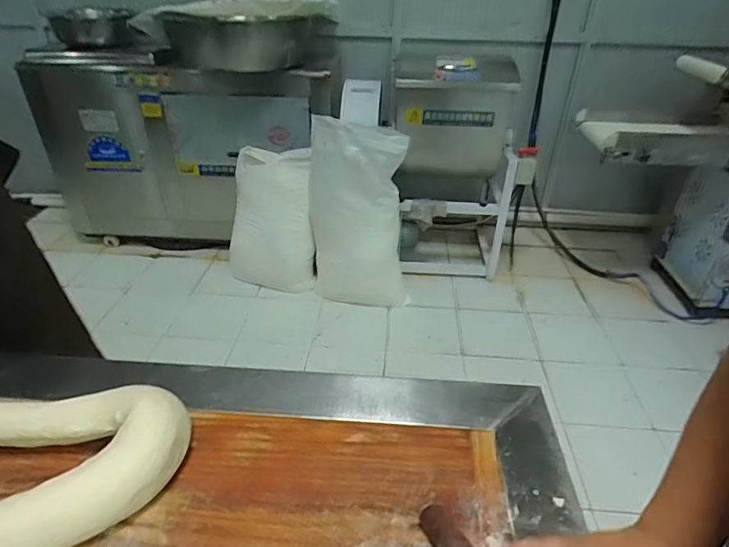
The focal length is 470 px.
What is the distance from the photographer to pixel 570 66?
198.1 cm

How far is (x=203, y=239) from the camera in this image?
7.581ft

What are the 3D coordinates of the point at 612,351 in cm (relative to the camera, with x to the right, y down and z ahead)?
(100.1, 31.6, 189.5)

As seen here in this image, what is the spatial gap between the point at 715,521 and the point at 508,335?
161.7 cm

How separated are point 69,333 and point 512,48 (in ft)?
6.388

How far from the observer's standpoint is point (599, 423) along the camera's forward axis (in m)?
1.586

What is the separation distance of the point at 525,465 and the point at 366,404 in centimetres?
19.2

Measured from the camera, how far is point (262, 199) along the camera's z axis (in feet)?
6.936

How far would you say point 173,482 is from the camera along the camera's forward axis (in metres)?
0.489

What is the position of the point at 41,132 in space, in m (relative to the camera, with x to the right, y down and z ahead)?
(-1.503, -0.655, 2.188)

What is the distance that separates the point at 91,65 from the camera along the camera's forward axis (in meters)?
1.961

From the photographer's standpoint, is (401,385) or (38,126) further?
(38,126)

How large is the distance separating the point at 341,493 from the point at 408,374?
1.354 metres

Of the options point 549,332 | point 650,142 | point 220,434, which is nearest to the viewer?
point 220,434

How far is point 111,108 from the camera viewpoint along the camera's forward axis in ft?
6.817

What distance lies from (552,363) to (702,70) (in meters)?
1.142

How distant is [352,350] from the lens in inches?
72.82

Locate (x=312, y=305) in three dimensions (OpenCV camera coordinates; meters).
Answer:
(-0.224, 0.136, 2.019)

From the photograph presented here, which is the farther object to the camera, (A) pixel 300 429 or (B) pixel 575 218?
(B) pixel 575 218

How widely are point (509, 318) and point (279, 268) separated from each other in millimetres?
1082

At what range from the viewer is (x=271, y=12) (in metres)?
1.715

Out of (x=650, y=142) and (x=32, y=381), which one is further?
(x=650, y=142)

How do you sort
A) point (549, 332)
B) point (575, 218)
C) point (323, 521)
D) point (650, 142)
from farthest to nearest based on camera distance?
point (575, 218), point (549, 332), point (650, 142), point (323, 521)
